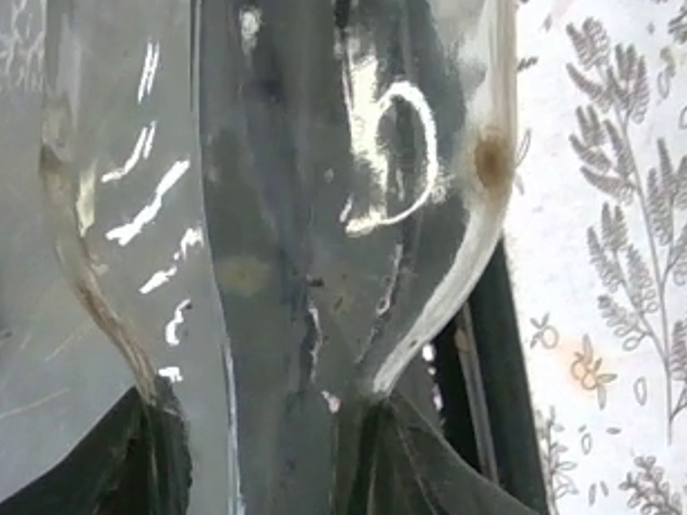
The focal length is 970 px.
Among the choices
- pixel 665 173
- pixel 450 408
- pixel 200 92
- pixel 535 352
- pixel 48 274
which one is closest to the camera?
pixel 200 92

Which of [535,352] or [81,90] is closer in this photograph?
[81,90]

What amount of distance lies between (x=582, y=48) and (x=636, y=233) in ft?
0.17

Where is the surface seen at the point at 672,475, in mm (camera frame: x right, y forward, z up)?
(84, 252, -56)

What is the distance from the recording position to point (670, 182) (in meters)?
0.25

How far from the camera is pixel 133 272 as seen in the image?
117 millimetres

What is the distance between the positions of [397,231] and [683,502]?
0.550 ft

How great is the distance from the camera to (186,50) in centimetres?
11.4

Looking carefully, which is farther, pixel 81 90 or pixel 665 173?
pixel 665 173

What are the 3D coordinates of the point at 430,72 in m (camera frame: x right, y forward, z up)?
(0.010, 0.120, 0.022)

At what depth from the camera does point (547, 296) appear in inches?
10.93

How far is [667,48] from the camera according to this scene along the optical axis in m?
0.24

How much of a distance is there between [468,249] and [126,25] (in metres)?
0.05

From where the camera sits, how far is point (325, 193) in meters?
0.12

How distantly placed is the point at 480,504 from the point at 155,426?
0.04 metres

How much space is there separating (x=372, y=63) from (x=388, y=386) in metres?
0.04

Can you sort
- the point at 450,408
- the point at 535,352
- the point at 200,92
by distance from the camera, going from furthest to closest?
the point at 450,408 → the point at 535,352 → the point at 200,92

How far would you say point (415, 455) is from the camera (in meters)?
0.12

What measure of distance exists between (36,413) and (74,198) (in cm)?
45.7

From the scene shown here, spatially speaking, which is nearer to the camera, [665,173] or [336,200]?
[336,200]

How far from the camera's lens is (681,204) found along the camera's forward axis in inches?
9.66

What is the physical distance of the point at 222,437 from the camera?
0.12 metres

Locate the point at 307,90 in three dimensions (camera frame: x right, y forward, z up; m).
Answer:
(-0.004, 0.114, 0.019)
